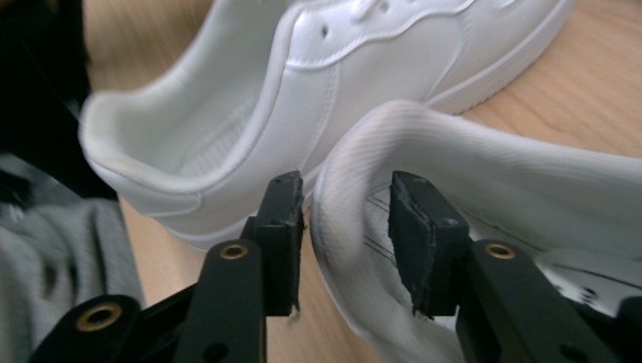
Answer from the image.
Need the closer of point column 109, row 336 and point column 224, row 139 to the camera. point column 109, row 336
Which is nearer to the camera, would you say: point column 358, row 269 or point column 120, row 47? point column 358, row 269
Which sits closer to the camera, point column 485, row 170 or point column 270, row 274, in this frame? point column 270, row 274
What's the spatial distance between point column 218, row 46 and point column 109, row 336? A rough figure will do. 0.14 meters
